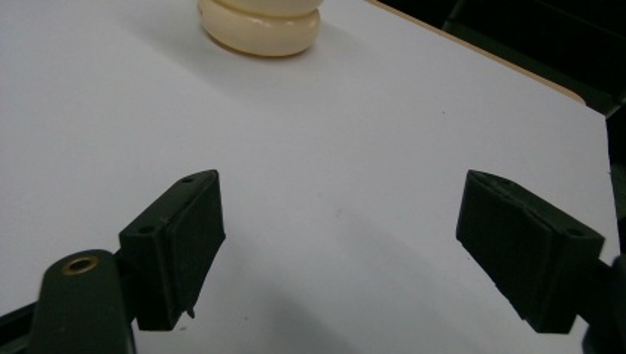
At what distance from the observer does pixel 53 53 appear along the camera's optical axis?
0.206 metres

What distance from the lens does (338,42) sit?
1.024 feet

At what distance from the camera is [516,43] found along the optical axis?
1.433 m

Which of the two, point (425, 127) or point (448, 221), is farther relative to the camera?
point (425, 127)

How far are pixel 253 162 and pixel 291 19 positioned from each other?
0.426 feet

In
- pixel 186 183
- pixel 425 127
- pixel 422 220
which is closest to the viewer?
pixel 186 183

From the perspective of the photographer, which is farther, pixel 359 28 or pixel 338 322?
pixel 359 28

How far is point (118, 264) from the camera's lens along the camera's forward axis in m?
0.066

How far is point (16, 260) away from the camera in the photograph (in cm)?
11.9

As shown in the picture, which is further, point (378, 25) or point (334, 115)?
point (378, 25)

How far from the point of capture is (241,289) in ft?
0.427

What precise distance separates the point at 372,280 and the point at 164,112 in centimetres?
15.1

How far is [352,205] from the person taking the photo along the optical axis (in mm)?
174

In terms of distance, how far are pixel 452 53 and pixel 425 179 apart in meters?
0.226

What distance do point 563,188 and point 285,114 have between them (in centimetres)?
20.7

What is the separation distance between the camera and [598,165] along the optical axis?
26.4 cm

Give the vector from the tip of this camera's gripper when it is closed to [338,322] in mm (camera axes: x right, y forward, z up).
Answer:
(2, 18, -53)

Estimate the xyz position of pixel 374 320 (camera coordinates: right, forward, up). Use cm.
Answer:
(2.6, 13.4, -6.1)

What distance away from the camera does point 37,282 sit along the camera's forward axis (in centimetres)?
11.5

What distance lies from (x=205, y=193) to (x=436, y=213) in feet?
0.463

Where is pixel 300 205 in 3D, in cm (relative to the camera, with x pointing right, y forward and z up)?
(-0.6, 16.6, -1.5)

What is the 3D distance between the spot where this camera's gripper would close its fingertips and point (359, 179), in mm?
79

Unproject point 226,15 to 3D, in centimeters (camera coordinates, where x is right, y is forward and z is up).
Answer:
(-6.3, 23.4, 11.8)

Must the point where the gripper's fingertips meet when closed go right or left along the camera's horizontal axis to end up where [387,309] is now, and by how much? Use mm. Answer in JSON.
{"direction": "right", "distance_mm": 24}

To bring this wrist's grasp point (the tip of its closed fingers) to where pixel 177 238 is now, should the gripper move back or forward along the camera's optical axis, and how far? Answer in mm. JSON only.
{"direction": "back", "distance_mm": 44}

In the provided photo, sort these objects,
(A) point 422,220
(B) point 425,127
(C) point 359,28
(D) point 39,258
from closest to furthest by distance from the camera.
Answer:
(D) point 39,258 → (A) point 422,220 → (B) point 425,127 → (C) point 359,28

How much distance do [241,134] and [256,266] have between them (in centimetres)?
8.6
